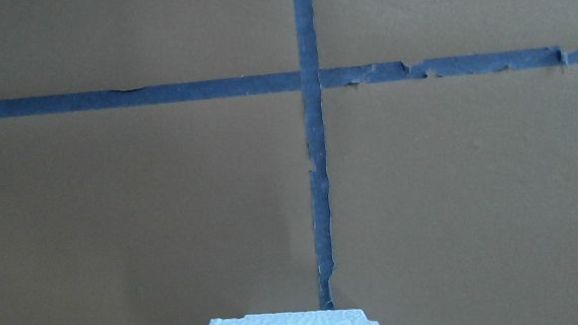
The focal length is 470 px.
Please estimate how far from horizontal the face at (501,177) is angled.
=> 0°
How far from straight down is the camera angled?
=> 4°
